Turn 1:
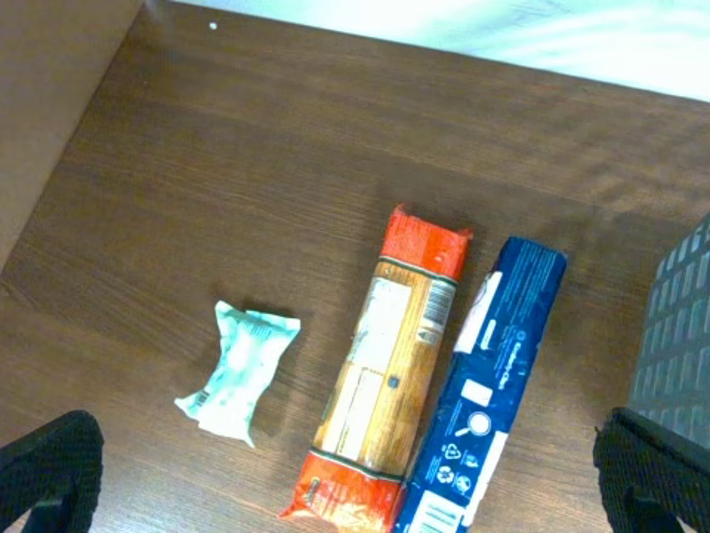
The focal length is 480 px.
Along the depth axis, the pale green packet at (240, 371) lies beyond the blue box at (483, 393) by 6.6 centimeters.
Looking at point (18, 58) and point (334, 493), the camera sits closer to point (334, 493).
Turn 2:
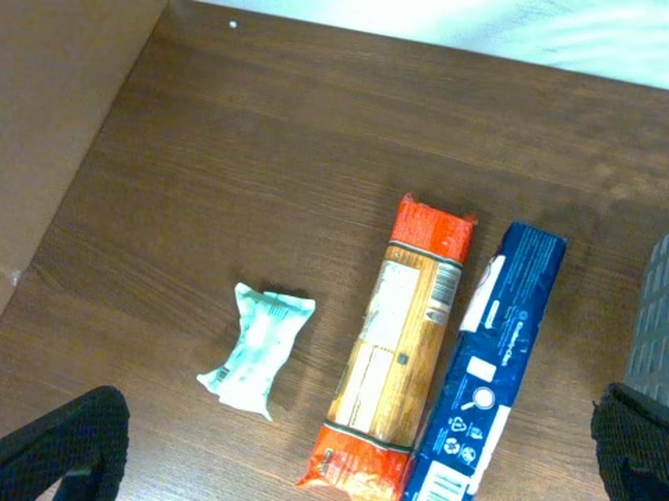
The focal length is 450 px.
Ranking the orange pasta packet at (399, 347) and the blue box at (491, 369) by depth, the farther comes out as the orange pasta packet.
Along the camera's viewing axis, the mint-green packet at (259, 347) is 44.9 centimeters out.
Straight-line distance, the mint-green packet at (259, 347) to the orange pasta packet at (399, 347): 13.5 centimeters.
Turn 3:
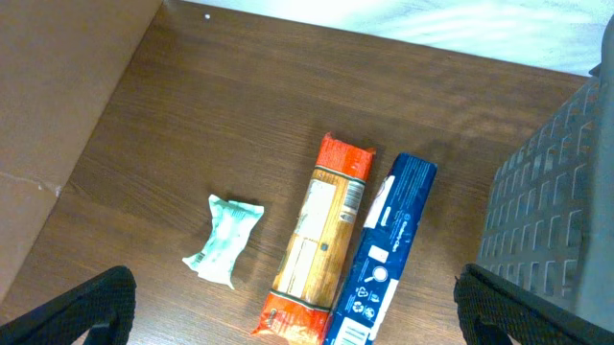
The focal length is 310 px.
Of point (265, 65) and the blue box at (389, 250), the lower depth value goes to the blue box at (389, 250).
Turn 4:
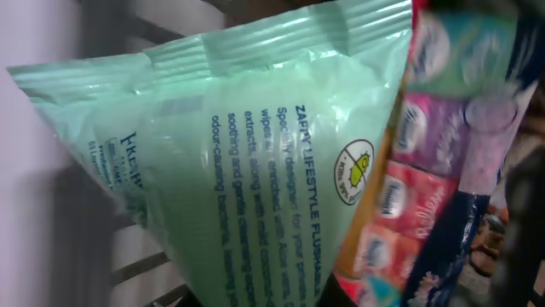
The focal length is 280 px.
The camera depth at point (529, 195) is 22.8 centimeters.
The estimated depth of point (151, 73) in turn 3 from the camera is 57.8 centimeters.
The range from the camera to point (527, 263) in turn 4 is 21.9 centimeters.
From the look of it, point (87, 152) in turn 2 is 60.2 centimeters from the camera.
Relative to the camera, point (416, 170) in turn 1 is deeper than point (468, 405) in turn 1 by 14.2 centimeters.
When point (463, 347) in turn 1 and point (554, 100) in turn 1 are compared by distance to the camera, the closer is point (463, 347) in turn 1.
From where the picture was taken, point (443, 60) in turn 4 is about 17.3 centimeters away.
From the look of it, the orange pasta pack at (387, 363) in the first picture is 42.7 centimeters from the camera.
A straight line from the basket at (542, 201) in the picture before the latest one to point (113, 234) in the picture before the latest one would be 56.4 centimeters long.
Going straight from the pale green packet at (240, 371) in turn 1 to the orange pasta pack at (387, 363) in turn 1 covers 13.4 centimeters.
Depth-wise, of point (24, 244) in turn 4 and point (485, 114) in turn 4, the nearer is point (24, 244) in turn 4.
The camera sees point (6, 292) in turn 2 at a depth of 55.2 centimeters.
